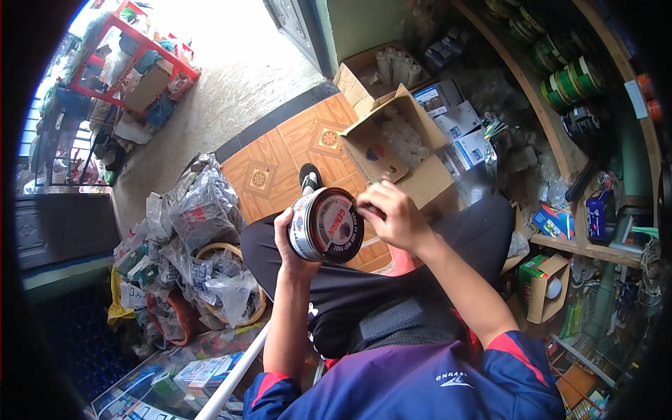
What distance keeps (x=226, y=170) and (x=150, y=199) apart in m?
0.45

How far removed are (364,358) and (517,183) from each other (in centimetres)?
84.1

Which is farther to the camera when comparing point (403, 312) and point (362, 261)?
point (362, 261)

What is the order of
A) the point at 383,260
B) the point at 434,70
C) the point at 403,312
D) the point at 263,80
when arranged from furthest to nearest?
1. the point at 263,80
2. the point at 383,260
3. the point at 434,70
4. the point at 403,312

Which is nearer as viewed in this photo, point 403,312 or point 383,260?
point 403,312

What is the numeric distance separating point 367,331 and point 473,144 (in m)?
0.64

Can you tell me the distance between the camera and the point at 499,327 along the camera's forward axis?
0.823 feet

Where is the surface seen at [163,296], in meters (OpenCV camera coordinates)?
(-1.069, 0.504, 0.834)

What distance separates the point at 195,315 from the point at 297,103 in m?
1.40

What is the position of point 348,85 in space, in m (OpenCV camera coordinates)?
(0.008, -0.505, 0.774)

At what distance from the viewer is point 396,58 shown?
0.73m

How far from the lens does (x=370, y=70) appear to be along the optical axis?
80.0 centimetres

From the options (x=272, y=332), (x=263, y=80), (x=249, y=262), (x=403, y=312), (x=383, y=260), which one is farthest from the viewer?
(x=263, y=80)

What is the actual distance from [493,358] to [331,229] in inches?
12.67

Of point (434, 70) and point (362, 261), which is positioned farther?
point (362, 261)

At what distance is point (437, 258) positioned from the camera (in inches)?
11.57

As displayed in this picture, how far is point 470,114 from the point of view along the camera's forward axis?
0.62m

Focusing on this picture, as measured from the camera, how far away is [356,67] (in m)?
0.76

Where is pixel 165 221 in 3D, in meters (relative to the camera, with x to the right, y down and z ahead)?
(-0.877, 0.054, 0.768)

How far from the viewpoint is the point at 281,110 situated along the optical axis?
3.212ft

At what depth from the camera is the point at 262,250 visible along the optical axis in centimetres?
44.7

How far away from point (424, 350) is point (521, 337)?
168mm

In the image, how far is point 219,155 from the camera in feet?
3.29
